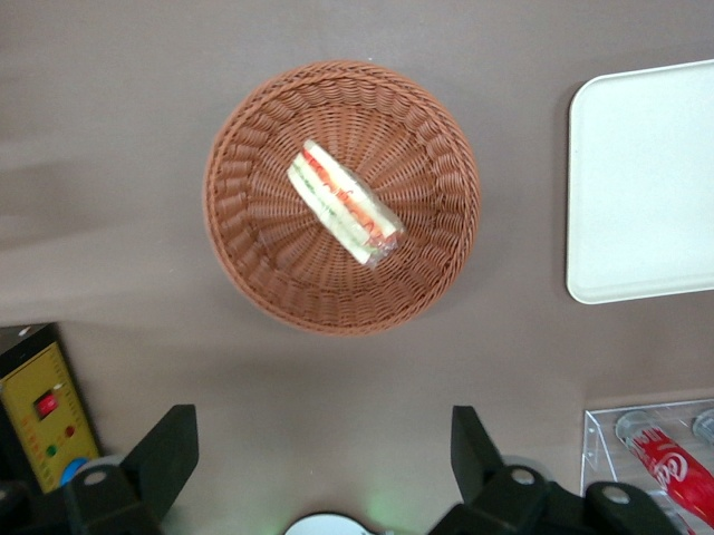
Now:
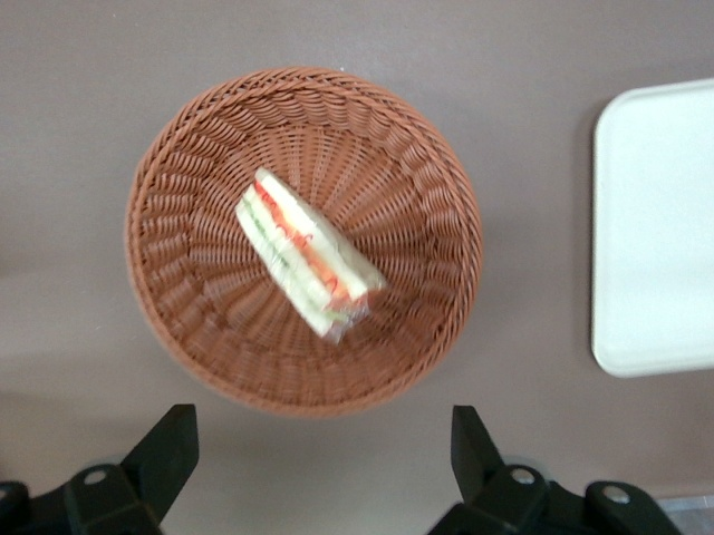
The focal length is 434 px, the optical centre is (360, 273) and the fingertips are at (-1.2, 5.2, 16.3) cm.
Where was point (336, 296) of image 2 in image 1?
[372, 235]
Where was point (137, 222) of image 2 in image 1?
[213, 183]
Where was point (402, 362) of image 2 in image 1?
[416, 292]
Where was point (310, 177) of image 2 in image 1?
[345, 146]
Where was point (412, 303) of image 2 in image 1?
[424, 247]
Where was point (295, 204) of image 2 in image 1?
[337, 167]
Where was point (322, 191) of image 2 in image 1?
[355, 157]
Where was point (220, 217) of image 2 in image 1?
[273, 179]
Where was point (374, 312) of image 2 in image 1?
[394, 255]
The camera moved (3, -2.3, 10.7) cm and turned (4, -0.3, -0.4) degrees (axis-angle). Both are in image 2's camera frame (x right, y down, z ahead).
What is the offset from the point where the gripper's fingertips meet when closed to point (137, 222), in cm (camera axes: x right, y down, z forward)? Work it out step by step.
Match in image 1: (213, 183)
Lens distortion: small
Without the rotation = (213, 183) rotated by (-4, 0.3, 0.4) degrees = (218, 213)
Parallax in x = 218 - 137 = 81 px
Pixels from centre = 218 - 360 = -142 px
Depth = (focal length * move right - pixels from centre * move ahead) / parallax = (434 * 3 - (-142) * 10.7) / 81 = (1302 - (-1519.4)) / 81 = 2821.4 / 81 = 34.8 cm
Right of the camera = (x - centre x) * depth / focal length = (137 - 360) * 34.8 / 434 = -17.9 cm
Down from the camera = (y - centre y) * depth / focal length = (222 - 273) * 34.8 / 434 = -4.1 cm
From the fingertips = (right, down, depth) - fingertips = (-17.9, -4.1, 34.8) - (-1.2, 5.2, 16.3) = (-16.7, -9.3, 18.5) cm
Would closing now pinch that exact spot? no
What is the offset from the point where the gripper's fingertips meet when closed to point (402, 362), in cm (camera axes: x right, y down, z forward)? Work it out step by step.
Match in image 1: (416, 292)
Lens distortion: small
Without the rotation = (416, 292) rotated by (-4, 0.3, 0.4) degrees = (418, 323)
Parallax in y = 323 - 362 = -39 px
Pixels from centre = 323 - 273 = 50 px
Depth = (focal length * move down - pixels from centre * move ahead) / parallax = (434 * (-2.3) - 50 * 10.7) / (-39) = (-998.2 - 535) / (-39) = -1533.2 / (-39) = 39.3 cm
Right of the camera = (x - centre x) * depth / focal length = (402 - 360) * 39.3 / 434 = 3.8 cm
Down from the camera = (y - centre y) * depth / focal length = (362 - 273) * 39.3 / 434 = 8.1 cm
From the fingertips = (right, down, depth) - fingertips = (3.8, 8.1, 39.3) - (-1.2, 5.2, 16.3) = (5.0, 2.9, 23.0) cm
Would closing now pinch that exact spot? no
